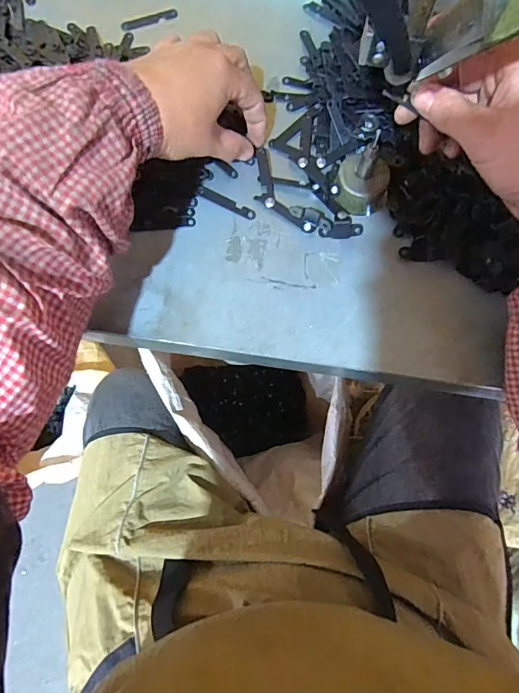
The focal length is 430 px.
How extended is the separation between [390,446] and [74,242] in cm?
43.0

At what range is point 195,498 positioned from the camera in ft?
1.687

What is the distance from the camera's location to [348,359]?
1.032 ft

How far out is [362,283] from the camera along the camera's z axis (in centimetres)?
32.8

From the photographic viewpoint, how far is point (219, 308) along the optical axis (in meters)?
0.328

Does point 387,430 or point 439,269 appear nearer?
point 439,269

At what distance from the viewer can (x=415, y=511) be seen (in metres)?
0.474

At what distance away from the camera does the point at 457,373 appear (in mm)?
312

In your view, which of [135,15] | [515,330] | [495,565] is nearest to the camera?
[515,330]

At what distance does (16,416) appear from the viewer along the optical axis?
0.748 ft

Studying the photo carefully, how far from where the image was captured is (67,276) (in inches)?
9.76

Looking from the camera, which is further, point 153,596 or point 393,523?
point 393,523

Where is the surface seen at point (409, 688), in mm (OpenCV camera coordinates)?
(72, 164, 206)

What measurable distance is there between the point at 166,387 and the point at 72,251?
38.6 cm

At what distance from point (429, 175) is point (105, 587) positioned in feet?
1.627

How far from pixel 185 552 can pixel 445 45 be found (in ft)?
1.558

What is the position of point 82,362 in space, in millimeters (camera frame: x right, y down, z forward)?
(-409, 37, 994)

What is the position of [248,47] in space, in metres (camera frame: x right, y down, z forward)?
(-0.010, -0.271, 0.390)

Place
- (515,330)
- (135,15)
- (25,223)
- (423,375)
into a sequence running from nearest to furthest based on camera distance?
(25,223)
(515,330)
(423,375)
(135,15)

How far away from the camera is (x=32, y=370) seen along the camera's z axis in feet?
0.747

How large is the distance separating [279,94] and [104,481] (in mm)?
471

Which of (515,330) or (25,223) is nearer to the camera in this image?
(25,223)

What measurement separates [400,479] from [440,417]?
0.281 ft
